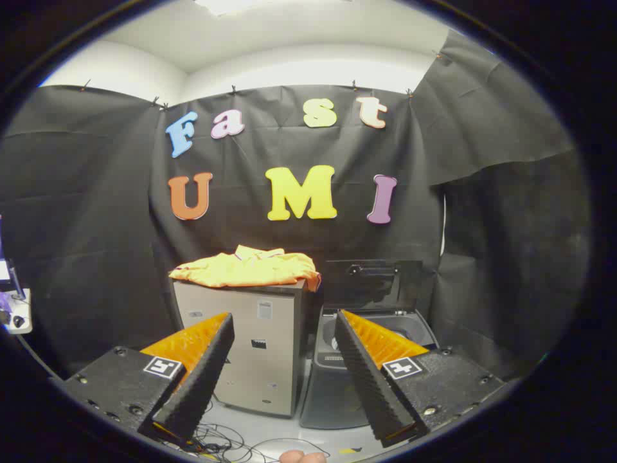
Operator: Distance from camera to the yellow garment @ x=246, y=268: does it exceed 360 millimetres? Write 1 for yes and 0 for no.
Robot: 1
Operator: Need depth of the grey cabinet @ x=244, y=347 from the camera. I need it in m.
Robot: ~0.482 metres
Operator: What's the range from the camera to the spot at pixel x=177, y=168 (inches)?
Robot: ~40.2 inches
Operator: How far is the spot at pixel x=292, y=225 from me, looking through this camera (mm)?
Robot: ~1075 millimetres
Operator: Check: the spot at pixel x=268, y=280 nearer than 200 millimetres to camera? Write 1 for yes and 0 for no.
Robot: 0
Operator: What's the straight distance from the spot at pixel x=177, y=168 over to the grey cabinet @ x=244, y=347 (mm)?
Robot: ~1165 millimetres
